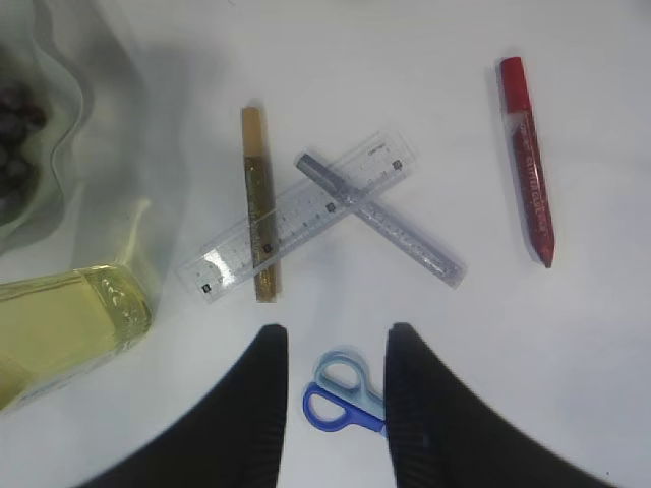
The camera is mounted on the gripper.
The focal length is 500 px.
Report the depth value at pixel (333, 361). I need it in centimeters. 33.4 cm
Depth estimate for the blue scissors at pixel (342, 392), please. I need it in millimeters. 334 mm
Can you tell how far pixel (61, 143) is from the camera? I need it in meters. 0.360 m
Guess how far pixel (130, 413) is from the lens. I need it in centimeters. 36.5 cm
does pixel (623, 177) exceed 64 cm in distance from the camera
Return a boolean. false
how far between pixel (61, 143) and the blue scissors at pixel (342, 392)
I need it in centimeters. 26.3 cm
